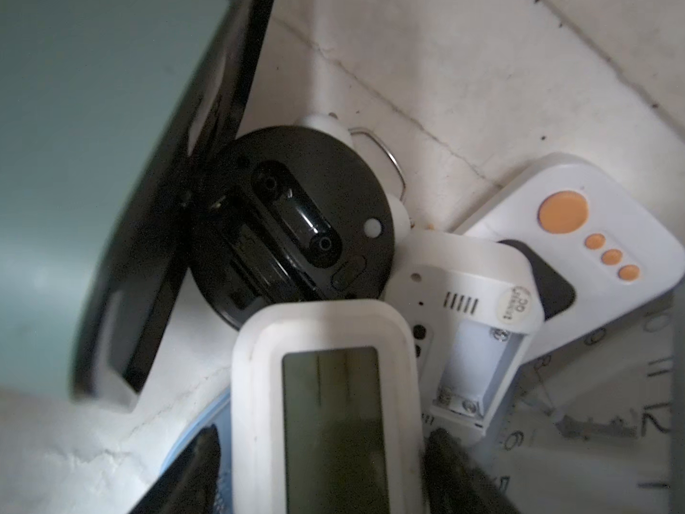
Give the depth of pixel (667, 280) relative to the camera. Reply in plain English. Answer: The z-distance from the camera to pixel (667, 280) is 118 millimetres.
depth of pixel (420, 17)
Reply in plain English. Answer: From the viewpoint of this photo, pixel (420, 17) is 129 millimetres away.
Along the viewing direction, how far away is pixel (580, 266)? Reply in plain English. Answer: The distance between the lens and pixel (580, 266) is 123 millimetres.
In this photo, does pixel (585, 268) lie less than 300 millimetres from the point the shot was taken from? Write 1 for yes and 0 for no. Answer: 1
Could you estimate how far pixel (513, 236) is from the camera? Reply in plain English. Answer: The depth of pixel (513, 236) is 125 millimetres.
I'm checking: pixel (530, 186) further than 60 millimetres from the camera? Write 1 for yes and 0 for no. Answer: 1
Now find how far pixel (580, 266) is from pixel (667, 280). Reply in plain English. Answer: The estimated distance from pixel (580, 266) to pixel (667, 280) is 25 millimetres.
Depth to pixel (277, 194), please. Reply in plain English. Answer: The distance from the camera to pixel (277, 194) is 121 millimetres.
